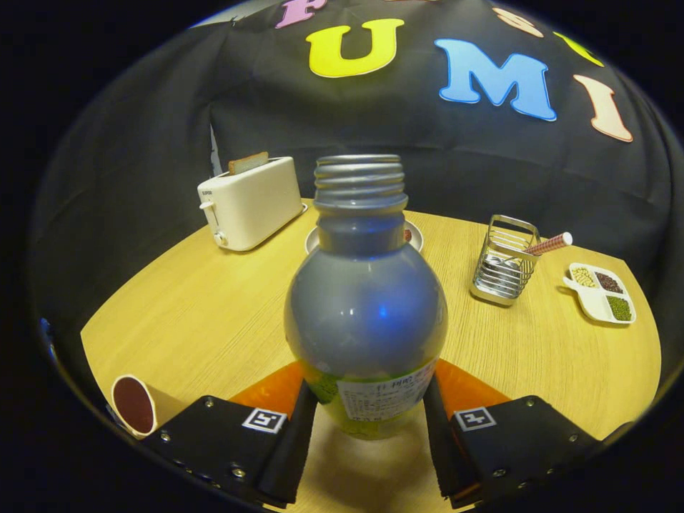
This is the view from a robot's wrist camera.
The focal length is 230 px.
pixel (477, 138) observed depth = 44.6 cm
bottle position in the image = (366, 306)
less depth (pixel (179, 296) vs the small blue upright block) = Small blue upright block not found
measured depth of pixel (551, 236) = 45.3 cm
